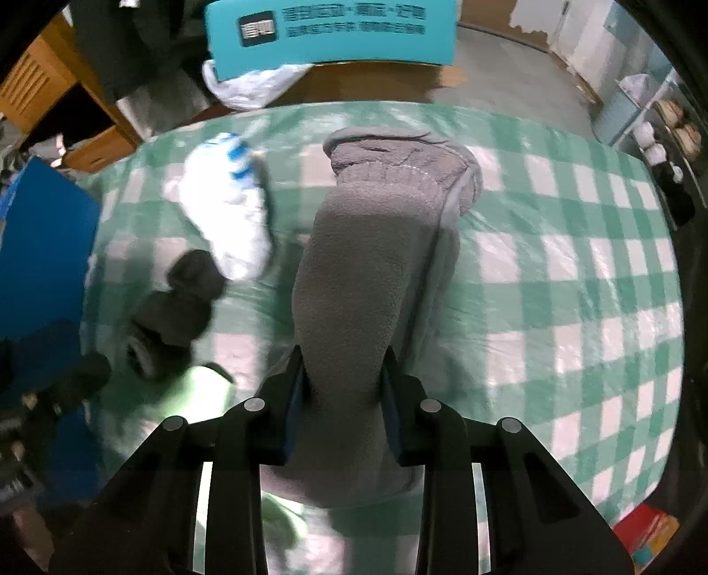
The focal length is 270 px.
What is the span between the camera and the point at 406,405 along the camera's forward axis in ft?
0.257

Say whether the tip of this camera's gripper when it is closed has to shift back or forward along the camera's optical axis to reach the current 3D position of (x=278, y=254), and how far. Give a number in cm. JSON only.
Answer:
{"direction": "forward", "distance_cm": 4.3}

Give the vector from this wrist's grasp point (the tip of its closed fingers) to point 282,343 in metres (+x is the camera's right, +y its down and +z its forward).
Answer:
(-0.038, -0.002, 0.032)

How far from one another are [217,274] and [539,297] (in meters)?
0.215

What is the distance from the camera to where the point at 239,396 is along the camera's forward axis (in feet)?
0.504

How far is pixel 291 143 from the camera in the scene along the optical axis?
7.08 inches

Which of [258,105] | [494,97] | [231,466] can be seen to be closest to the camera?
[231,466]

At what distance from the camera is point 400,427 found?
70 millimetres

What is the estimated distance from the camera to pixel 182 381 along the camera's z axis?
141 mm

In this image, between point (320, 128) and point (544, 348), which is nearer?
point (544, 348)

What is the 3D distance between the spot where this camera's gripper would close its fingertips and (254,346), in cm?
6.4

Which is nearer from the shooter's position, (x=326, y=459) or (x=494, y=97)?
(x=326, y=459)

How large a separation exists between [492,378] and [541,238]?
109 millimetres

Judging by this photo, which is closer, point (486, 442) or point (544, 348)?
point (486, 442)

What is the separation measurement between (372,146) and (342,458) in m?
0.132

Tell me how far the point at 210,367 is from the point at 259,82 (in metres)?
0.360

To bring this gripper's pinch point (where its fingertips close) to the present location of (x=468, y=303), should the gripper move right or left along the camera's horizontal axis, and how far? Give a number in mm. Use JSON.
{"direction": "right", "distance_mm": 79}

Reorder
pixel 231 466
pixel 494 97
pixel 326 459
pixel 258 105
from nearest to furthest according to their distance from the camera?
pixel 231 466 → pixel 326 459 → pixel 258 105 → pixel 494 97

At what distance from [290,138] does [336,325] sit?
153mm

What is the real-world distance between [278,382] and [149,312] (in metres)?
0.098

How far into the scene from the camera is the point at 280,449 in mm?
60

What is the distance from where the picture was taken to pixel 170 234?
17.2 centimetres

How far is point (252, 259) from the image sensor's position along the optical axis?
0.493ft

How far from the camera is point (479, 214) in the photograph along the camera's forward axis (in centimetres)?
16.8

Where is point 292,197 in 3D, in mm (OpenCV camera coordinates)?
(-34, -60, 178)

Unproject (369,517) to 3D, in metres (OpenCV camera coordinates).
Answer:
(0.017, 0.148, 0.127)

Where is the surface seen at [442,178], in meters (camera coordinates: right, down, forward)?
(0.046, -0.050, 0.114)
